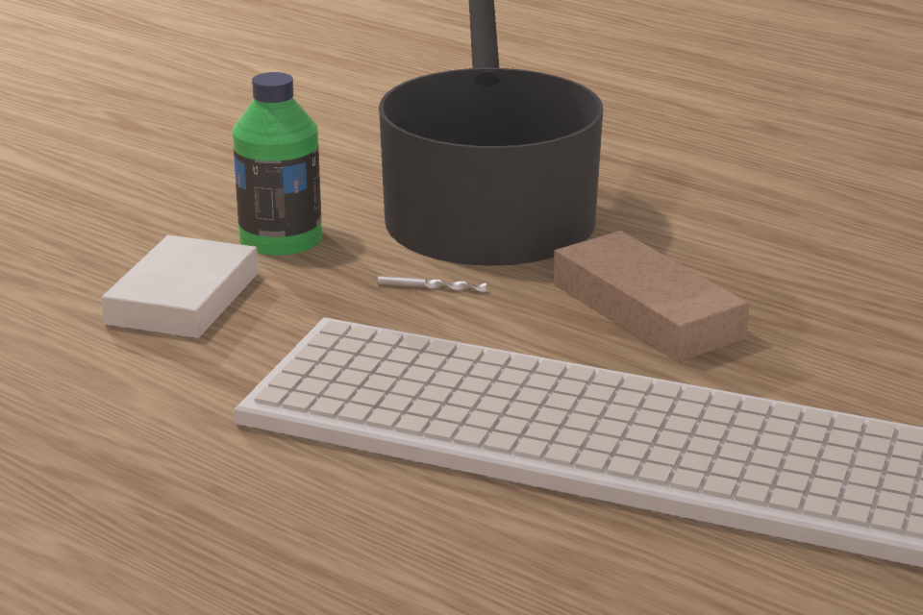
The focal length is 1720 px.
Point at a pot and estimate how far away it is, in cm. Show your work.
Pixel: (489, 183)
Opposite edges: (380, 133), (601, 133)
Span in the image = 601 − 380 = 221 px
Physical span ≈ 16.4 cm
Distance from the camera = focal length × physical span / span in the image = 1720 × 16.4 / 221 = 127.6 cm
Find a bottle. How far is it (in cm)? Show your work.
Pixel: (277, 170)
Opposite edges: (272, 72), (281, 255)
Span in the image = √((281 − 272)² + (255 − 72)²) = 183 px
Physical span ≈ 13.6 cm
Distance from the camera = focal length × physical span / span in the image = 1720 × 13.6 / 183 = 127.8 cm
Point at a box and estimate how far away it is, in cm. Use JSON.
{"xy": [651, 295], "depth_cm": 116.9}
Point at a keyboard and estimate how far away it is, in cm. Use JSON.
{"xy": [604, 436], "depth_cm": 102.9}
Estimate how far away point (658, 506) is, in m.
0.98
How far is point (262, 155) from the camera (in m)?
1.25
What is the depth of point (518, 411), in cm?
105.5
